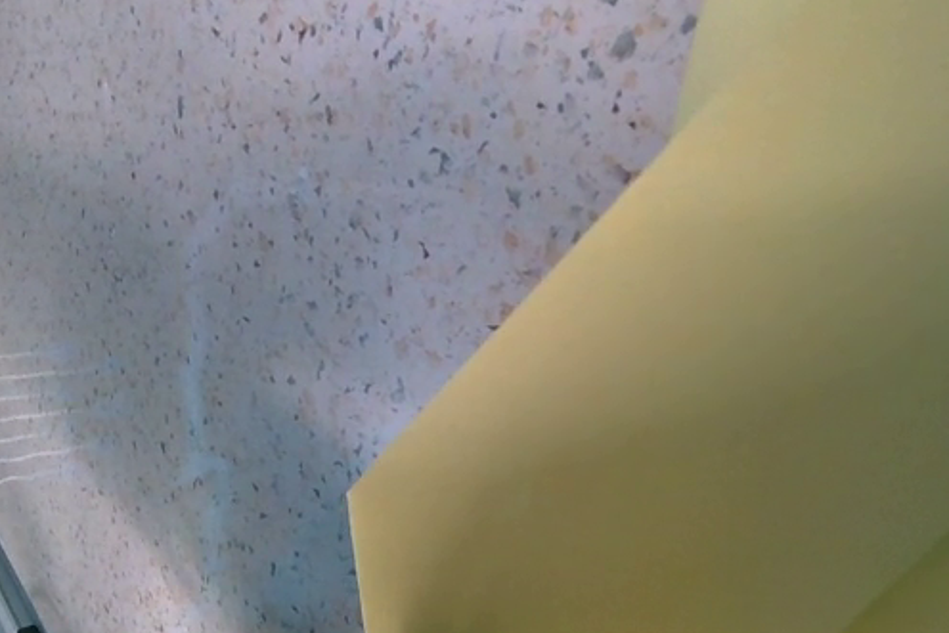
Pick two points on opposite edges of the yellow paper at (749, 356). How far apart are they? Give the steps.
Physical size: about 4.6 cm
Opposite edges: (602, 220), (941, 533)
Size in pixels = sqrt((941 - 602)^2 + (533 - 220)^2) = 461 px
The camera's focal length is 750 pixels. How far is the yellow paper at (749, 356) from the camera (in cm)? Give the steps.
Depth = focal length * physical size / size in pixels = 750 * 4.6 / 461 = 7.5 cm
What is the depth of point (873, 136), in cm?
6.5
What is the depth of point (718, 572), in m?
0.083
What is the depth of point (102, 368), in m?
0.283
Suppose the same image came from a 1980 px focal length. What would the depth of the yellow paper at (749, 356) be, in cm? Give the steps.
Depth = focal length * physical size / size in pixels = 1980 * 4.6 / 461 = 19.8 cm
